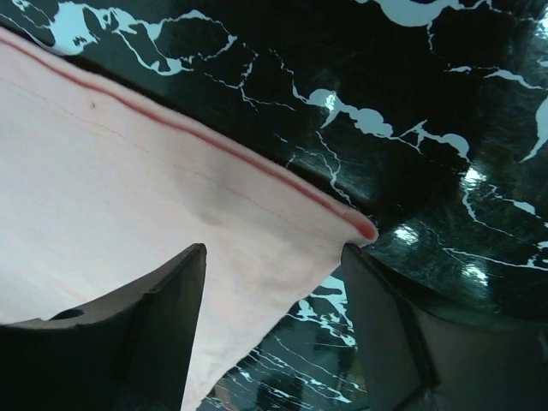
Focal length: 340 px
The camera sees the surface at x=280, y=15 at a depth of 9.5 centimeters.
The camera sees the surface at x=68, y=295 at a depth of 33.3 centimeters.
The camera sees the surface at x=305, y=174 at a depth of 13.0 centimeters.
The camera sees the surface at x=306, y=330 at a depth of 21.6 centimeters.
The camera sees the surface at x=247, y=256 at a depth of 17.8 centimeters.
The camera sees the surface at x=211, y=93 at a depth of 12.0 centimeters.
